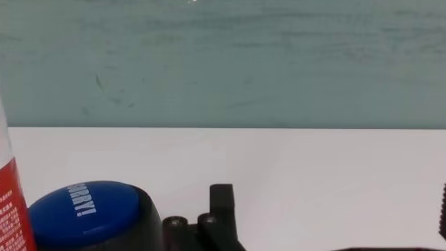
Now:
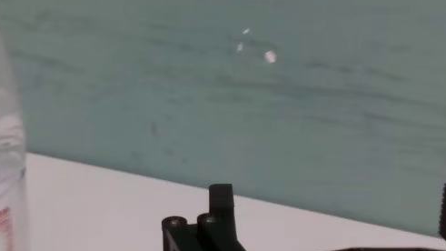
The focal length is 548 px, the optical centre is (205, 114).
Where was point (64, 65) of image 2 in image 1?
[1, 38]
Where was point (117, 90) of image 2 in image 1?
[56, 53]
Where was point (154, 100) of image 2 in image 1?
[93, 56]
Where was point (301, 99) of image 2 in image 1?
[225, 30]
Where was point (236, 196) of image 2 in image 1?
[183, 130]
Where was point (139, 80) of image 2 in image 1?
[75, 40]
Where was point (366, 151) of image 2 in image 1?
[288, 65]
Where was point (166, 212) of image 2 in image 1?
[122, 152]
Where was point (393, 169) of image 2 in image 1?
[313, 77]
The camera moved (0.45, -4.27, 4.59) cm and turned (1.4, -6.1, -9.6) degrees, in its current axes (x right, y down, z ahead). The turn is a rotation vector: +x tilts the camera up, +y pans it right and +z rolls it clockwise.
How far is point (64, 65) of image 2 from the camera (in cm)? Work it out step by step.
Match in image 1: (1, 38)
Lens distortion: small
With the camera's turn undone = (1, 38) rotated by (-1.4, 6.1, 9.6) degrees = (79, 27)
Parallax in y = 27 − 65 = -38 px
Pixels from centre = 27 − 114 = -87 px
Depth = (focal length × move down − pixels from centre × move ahead) / parallax = (548 × (-4.27) − (-87) × 4.59) / (-38) = (-2339.96 − (-399.33)) / (-38) = -1940.63 / (-38) = 51.1 cm
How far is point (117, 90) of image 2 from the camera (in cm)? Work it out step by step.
Match in image 1: (56, 53)
Lens distortion: small
With the camera's turn undone = (56, 53) rotated by (-1.4, 6.1, 9.6) degrees = (128, 49)
Parallax in y = 49 − 90 = -41 px
Pixels from centre = 49 − 114 = -65 px
Depth = (focal length × move down − pixels from centre × move ahead) / parallax = (548 × (-4.27) − (-65) × 4.59) / (-41) = (-2339.96 − (-298.35)) / (-41) = -2041.61 / (-41) = 49.8 cm
